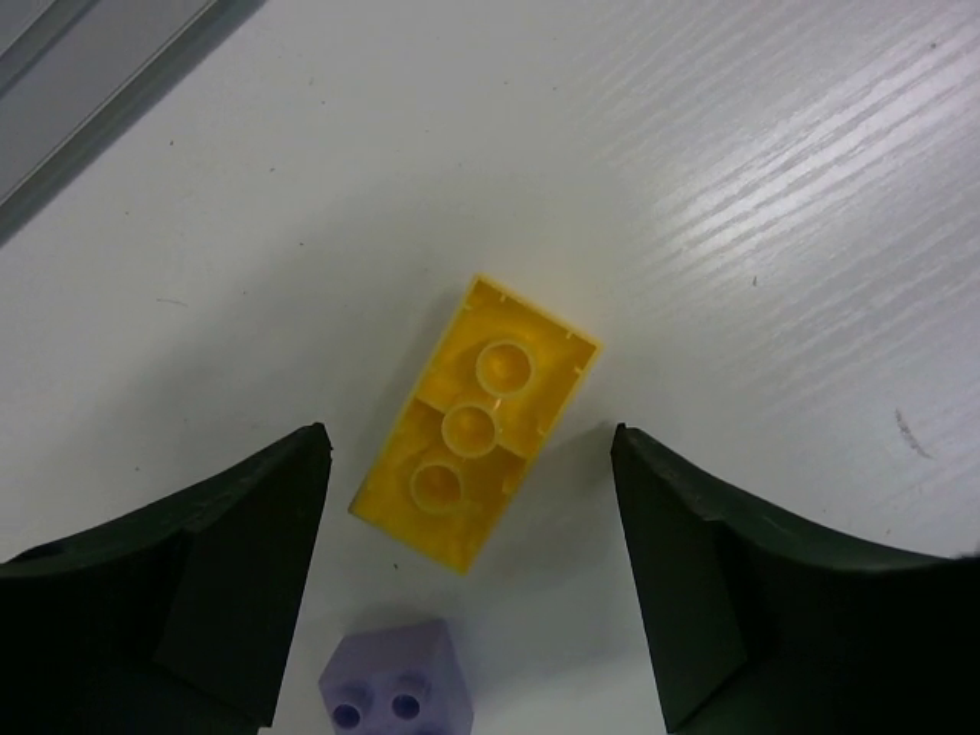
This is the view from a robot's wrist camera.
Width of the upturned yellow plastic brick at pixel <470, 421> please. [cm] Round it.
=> 3 cm
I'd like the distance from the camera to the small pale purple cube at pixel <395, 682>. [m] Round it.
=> 0.15 m
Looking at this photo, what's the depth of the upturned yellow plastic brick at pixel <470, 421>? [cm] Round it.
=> 13 cm
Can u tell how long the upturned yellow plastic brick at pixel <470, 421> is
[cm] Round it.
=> 6 cm
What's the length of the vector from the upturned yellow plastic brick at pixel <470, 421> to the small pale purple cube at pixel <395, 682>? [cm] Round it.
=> 7 cm
